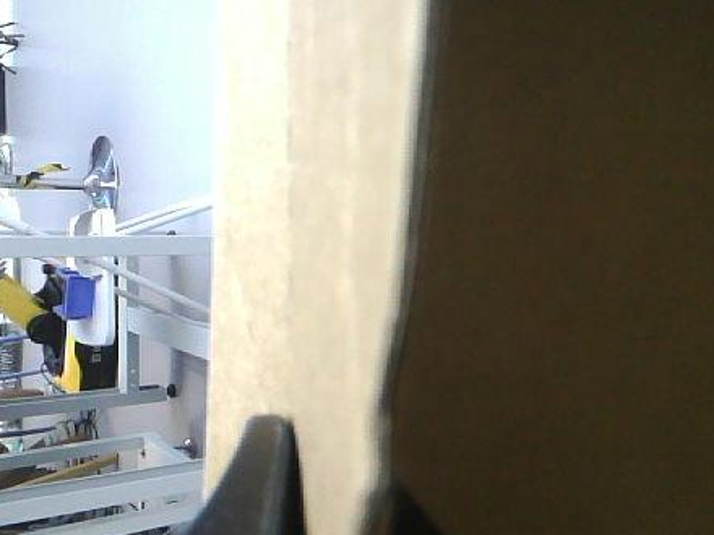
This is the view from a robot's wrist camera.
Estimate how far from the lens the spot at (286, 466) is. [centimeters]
Approximately 9.9 centimeters.
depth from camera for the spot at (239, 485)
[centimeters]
Approximately 9.3 centimeters.
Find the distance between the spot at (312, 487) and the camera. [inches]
Approximately 3.9 inches.
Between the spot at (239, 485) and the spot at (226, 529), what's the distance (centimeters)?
Approximately 0.9 centimeters.
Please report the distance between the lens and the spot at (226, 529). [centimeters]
Approximately 8.4 centimeters.
